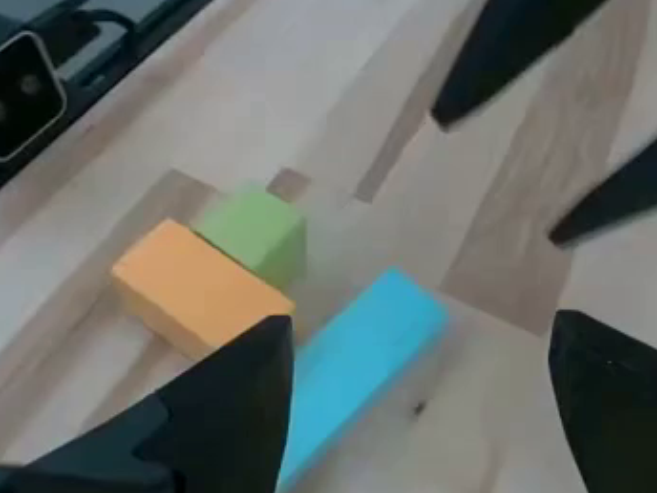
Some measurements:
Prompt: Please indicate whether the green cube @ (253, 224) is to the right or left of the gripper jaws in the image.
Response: Left.

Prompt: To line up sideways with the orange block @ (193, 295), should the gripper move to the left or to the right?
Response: Left.

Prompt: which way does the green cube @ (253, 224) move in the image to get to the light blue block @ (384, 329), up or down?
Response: Down.

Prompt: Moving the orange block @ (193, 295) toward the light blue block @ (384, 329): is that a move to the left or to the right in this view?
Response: Right.

